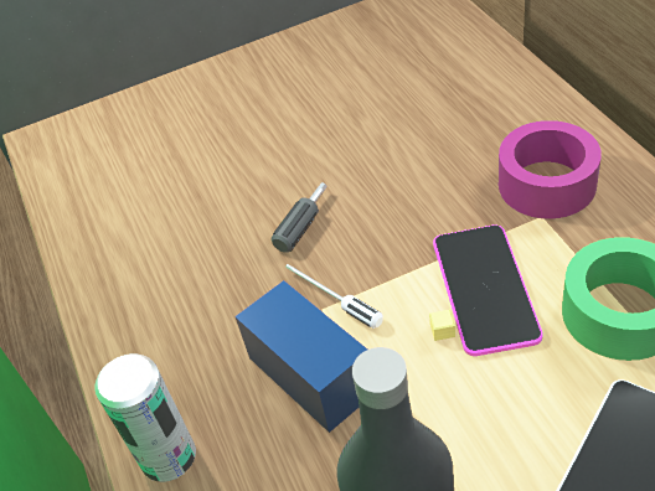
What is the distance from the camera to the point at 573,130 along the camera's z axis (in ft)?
3.131

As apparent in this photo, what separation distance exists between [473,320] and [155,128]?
1.726ft

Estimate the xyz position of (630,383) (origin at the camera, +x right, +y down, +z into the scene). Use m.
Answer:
(0.275, 0.126, 0.774)

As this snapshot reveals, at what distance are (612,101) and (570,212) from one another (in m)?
0.467

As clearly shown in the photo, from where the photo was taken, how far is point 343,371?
0.752 m

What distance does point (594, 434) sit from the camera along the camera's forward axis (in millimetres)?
745

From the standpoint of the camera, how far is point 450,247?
915mm

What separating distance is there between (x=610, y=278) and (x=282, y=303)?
33.1cm

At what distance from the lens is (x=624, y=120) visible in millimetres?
1311

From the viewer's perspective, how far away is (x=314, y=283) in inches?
35.51

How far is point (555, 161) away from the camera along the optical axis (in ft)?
3.254

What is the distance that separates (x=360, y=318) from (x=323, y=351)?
0.102 m

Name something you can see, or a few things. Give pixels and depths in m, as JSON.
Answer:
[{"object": "phone", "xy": [486, 291], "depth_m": 0.867}, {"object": "cube", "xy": [442, 325], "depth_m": 0.831}, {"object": "screwdriver", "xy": [297, 221], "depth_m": 0.948}]

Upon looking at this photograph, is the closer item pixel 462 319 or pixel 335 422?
pixel 335 422

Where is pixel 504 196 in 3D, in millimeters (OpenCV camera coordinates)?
(198, -55, 958)

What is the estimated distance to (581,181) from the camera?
2.959ft
